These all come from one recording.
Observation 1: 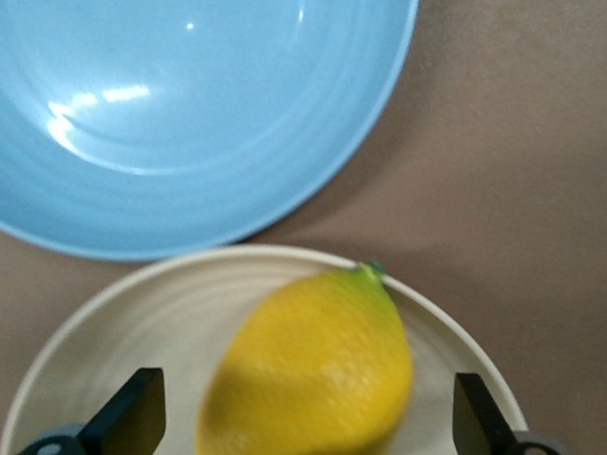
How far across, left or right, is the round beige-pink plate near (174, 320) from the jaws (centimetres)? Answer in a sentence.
I need to move sideways to line up with the round beige-pink plate near (174, 320), and the move is 5.0 centimetres to the left.
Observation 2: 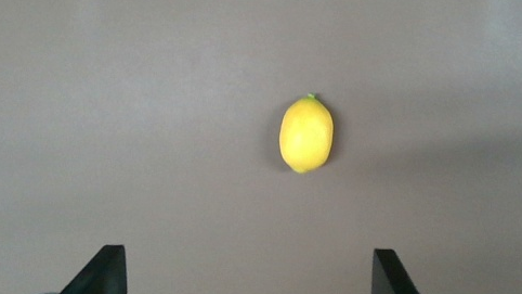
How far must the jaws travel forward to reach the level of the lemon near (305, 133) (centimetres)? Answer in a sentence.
In the pointing direction, the distance still to close between the jaws and the lemon near (305, 133) is 32.1 centimetres.
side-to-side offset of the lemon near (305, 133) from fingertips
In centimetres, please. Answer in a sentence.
Laterally, the lemon near (305, 133) lies away from the gripper tips by 4.4 centimetres to the right.
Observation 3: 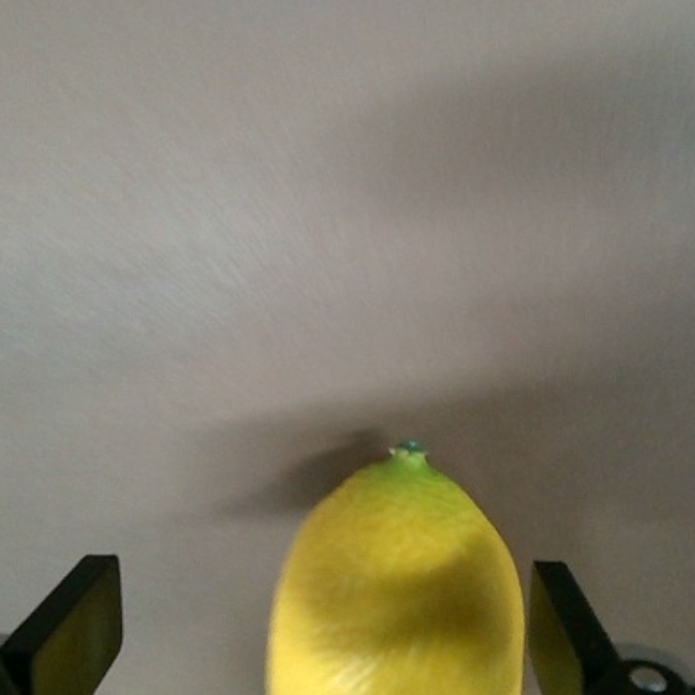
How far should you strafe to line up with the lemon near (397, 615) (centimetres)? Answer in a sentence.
Laterally, the lemon near (397, 615) lies away from the gripper tips by 1.6 centimetres to the right.
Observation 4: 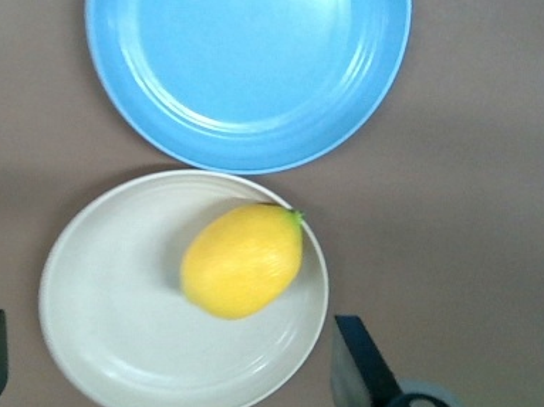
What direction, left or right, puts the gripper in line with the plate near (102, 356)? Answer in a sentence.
With the gripper as reference, the plate near (102, 356) sits to the left.
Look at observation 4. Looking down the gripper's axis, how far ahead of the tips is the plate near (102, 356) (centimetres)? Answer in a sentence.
Moving straight along its axis, the tool tip reaches the level of the plate near (102, 356) after 21.6 centimetres.
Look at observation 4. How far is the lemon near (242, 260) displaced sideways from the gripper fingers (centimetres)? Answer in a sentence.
Measured sideways from the fingers, the position of the lemon near (242, 260) is 3.3 centimetres to the right.
